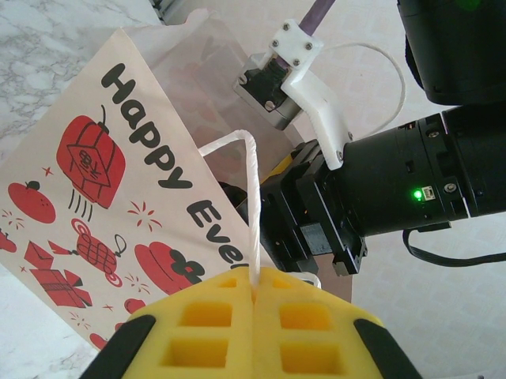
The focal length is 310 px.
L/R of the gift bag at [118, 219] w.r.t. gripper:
left
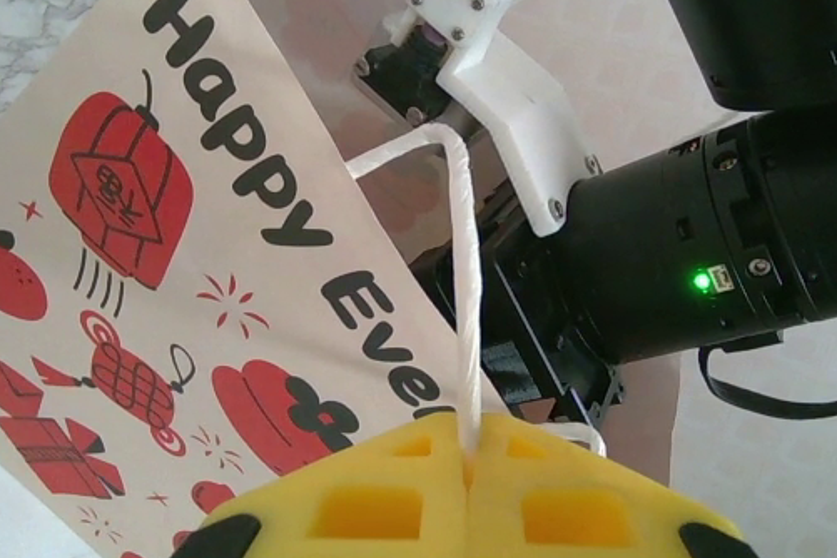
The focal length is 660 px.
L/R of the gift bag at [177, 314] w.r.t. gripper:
left
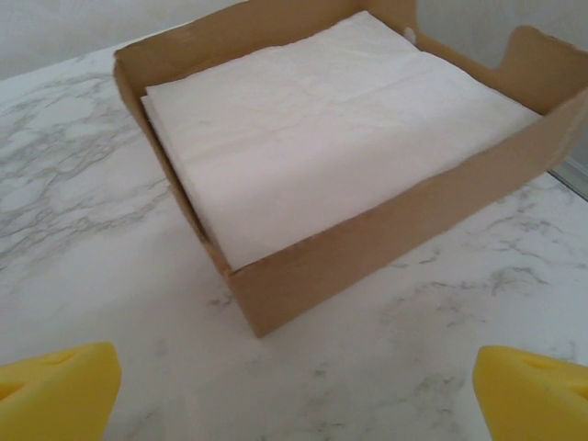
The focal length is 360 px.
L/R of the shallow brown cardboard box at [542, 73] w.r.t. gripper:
right
